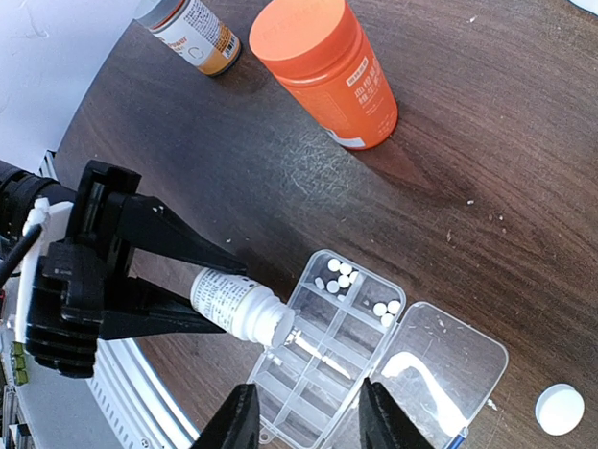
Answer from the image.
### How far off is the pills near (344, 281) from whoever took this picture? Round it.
20 cm

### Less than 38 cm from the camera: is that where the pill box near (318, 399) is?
yes

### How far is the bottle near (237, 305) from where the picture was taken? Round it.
17 cm

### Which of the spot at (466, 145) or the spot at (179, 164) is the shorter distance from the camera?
the spot at (466, 145)

